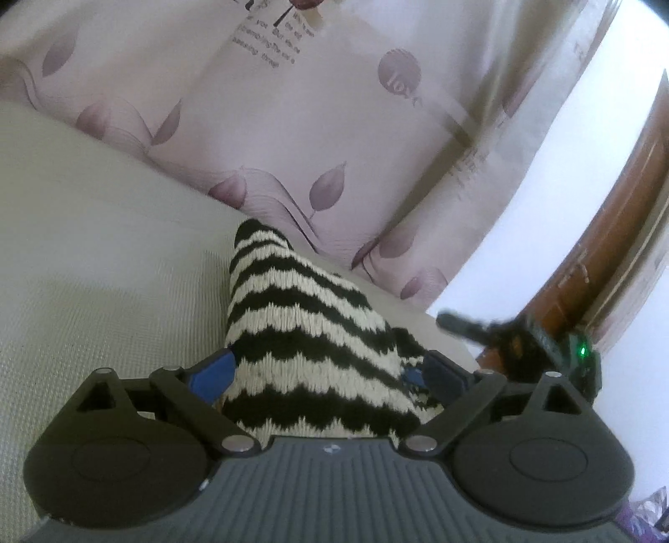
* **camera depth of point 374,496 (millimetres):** 47
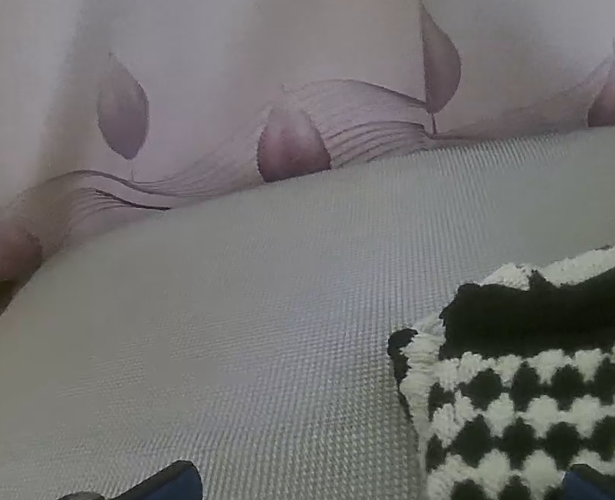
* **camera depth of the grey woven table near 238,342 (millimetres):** 285
